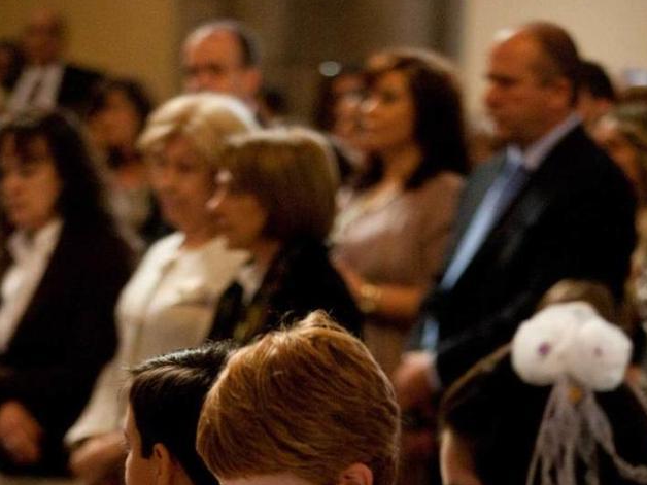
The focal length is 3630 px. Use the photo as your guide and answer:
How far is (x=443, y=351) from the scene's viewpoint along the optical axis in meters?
8.44

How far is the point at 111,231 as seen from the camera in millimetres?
9947

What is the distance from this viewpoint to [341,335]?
4.62 metres

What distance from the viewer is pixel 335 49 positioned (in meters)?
15.7

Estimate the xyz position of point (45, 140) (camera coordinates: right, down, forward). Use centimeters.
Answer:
(-76, -28, 1000)

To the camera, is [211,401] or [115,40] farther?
[115,40]

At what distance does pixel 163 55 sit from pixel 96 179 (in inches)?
438

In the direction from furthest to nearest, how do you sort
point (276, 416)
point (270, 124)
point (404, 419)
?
point (270, 124)
point (404, 419)
point (276, 416)

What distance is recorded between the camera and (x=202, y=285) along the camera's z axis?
8.66 meters

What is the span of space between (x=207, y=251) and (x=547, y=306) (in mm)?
2093

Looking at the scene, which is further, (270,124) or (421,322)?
(270,124)

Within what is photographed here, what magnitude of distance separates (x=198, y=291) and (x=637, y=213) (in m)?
1.06

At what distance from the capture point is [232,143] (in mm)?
8298

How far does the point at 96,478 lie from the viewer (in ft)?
29.5

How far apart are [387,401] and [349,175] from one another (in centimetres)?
781

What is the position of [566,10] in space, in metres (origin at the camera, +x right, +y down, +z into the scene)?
(0.94, -0.90, 14.08)

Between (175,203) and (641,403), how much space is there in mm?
2870

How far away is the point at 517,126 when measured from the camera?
8843 millimetres

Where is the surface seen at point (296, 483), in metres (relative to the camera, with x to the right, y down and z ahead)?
(-0.03, 0.30, 4.48)

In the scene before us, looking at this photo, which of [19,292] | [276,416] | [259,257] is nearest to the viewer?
[276,416]

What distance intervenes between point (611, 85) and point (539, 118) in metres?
2.39

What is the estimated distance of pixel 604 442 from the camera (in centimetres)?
612

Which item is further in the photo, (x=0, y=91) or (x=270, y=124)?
(x=0, y=91)
